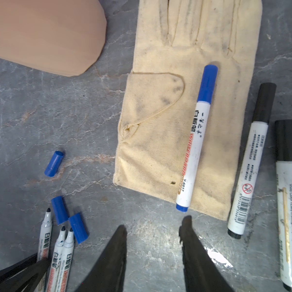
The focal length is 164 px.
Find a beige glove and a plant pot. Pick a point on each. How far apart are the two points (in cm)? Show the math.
Beige glove: pixel (160, 127), depth: about 18.6 cm
Plant pot: pixel (31, 38), depth: about 14.3 cm
Difference in the image plane: about 13.4 cm
Depth difference = 18.6 - 14.3 = 4.3 cm
Distance = sqrt(difference in the image plane^2 + depth difference^2) = sqrt(13.4^2 + 4.3^2) = 14.1 cm
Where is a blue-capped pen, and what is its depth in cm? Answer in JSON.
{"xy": [195, 141], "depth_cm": 15.8}
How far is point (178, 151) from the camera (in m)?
0.18
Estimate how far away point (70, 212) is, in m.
0.23
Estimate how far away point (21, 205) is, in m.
0.27
